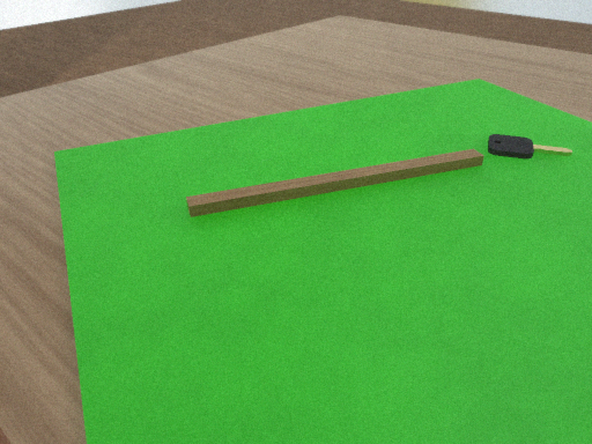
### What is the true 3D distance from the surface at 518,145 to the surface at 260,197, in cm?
16.5

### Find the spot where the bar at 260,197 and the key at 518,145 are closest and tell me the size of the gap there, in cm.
1.4

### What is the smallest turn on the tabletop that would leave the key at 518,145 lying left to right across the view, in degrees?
18

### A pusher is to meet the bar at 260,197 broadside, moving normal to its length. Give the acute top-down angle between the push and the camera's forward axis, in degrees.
19

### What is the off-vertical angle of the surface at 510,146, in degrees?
89

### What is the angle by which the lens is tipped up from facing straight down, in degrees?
57

